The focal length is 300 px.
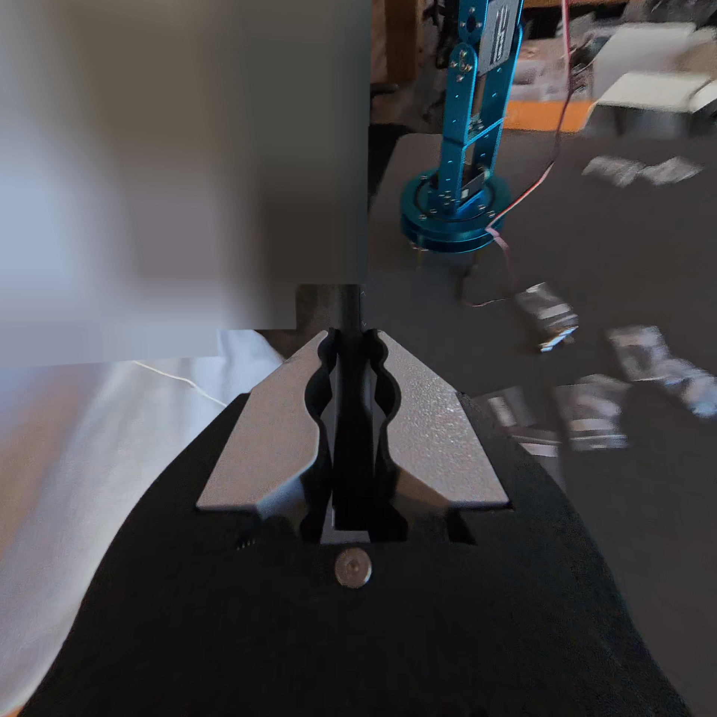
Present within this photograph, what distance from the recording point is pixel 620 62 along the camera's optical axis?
1089 millimetres

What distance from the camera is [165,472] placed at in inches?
2.78

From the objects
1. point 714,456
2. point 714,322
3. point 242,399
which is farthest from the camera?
point 714,322

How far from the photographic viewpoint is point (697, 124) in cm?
204.0

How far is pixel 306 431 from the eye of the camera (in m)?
0.081

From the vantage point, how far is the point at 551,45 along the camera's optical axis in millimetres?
1366

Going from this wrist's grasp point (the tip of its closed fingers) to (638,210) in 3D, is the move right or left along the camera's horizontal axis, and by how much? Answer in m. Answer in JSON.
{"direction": "right", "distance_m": 0.369}

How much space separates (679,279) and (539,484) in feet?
1.445

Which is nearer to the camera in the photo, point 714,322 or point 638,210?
point 714,322

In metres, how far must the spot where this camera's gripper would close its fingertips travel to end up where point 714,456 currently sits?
0.340

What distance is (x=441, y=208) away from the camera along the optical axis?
0.331 m

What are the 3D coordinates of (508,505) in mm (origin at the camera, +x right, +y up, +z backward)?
(32, -31, -64)

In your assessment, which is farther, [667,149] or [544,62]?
[544,62]

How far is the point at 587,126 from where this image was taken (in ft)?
3.495

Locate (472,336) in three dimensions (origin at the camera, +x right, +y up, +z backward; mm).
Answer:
(129, 25, -341)

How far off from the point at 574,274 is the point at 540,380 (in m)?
0.154

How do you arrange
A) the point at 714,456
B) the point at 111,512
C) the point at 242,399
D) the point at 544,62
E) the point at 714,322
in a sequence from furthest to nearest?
the point at 544,62 > the point at 714,322 > the point at 714,456 > the point at 111,512 > the point at 242,399

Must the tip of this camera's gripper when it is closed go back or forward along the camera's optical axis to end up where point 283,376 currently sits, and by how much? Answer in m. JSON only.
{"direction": "back", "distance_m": 0.052}

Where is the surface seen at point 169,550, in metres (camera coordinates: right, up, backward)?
(-0.035, -0.036, -0.056)

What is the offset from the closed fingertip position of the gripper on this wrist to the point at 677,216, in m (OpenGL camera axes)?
(0.408, 0.168, -0.229)

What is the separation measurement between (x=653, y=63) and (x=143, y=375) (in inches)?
71.55

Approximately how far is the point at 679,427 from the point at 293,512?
36.8cm

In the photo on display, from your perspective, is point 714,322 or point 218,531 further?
point 714,322

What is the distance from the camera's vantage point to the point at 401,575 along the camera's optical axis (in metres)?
0.049

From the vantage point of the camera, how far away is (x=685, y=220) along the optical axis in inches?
14.89

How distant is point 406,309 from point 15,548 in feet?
1.130

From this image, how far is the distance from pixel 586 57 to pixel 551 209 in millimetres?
1239
